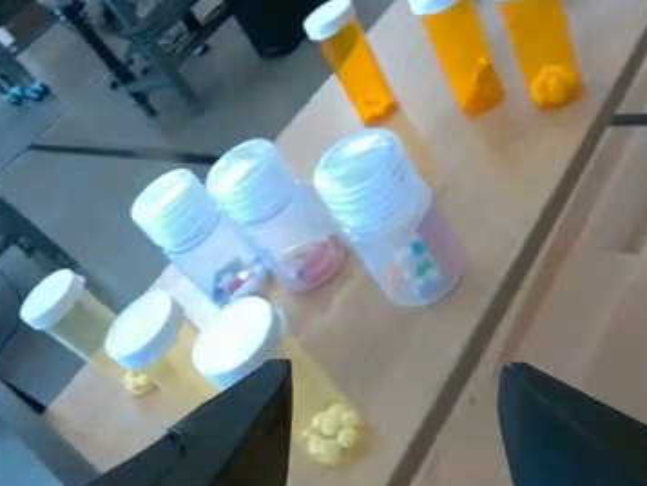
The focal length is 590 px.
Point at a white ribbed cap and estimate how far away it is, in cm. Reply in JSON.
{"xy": [145, 327], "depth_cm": 18.3}
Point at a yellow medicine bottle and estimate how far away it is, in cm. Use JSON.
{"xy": [332, 26], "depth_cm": 28.8}
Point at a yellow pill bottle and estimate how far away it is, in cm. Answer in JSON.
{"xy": [557, 58], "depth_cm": 24.8}
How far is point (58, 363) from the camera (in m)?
2.151
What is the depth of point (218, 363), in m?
0.155
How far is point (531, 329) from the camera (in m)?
0.368
